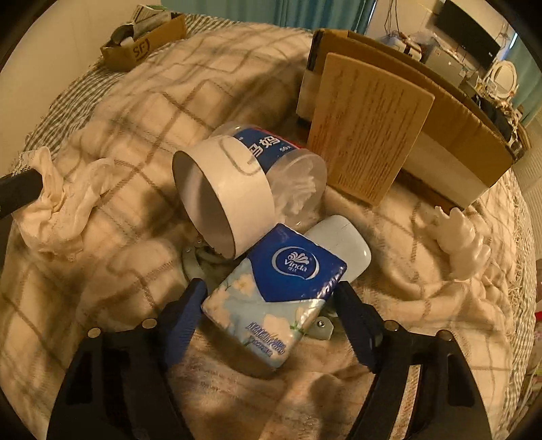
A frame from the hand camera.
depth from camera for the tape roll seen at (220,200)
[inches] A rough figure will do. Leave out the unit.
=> 4
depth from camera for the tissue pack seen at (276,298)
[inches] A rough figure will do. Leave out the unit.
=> 4
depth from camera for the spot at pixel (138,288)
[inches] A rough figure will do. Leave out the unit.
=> 4
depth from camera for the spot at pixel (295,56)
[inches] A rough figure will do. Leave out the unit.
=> 9
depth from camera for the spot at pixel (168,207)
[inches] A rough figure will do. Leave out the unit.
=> 7
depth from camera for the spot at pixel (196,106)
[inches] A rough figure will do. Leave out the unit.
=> 7
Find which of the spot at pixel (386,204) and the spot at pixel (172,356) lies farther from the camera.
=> spot at pixel (386,204)
